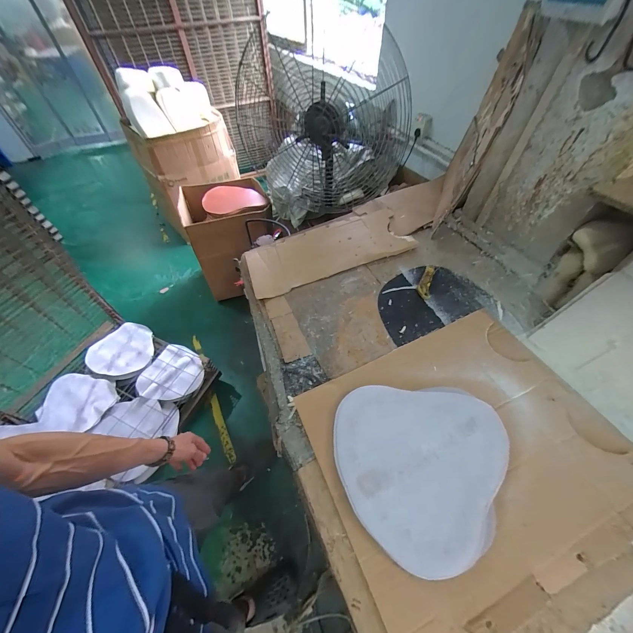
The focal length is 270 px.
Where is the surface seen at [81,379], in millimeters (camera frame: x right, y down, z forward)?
(-1159, 312, 1336)

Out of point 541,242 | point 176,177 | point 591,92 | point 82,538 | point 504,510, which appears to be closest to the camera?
point 82,538

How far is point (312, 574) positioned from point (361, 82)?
3.09 meters

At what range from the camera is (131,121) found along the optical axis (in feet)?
5.99

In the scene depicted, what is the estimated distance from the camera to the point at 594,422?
1.975 feet

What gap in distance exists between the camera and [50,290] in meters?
1.20

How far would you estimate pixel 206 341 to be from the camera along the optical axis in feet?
5.82

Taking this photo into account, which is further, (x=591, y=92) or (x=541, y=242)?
(x=541, y=242)

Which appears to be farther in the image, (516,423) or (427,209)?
(427,209)

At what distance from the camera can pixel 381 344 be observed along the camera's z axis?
2.584 feet

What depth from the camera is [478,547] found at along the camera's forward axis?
47.0cm

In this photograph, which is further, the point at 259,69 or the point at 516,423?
the point at 259,69

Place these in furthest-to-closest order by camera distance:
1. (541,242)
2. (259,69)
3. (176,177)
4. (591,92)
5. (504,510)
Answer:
(176,177) > (259,69) > (541,242) > (591,92) > (504,510)

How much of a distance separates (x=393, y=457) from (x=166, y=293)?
1962 mm

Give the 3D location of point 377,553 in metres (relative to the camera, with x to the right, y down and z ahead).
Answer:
(0.115, 0.448, 0.513)

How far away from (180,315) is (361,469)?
175.6cm

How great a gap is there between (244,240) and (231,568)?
1461mm

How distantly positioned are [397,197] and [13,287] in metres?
1.60

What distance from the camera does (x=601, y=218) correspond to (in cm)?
73.4

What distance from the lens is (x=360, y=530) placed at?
0.53m

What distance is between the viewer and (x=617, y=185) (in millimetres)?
633

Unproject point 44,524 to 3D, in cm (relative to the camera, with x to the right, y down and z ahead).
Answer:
(-24.7, 18.9, 24.6)

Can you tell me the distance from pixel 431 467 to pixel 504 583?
19.8cm
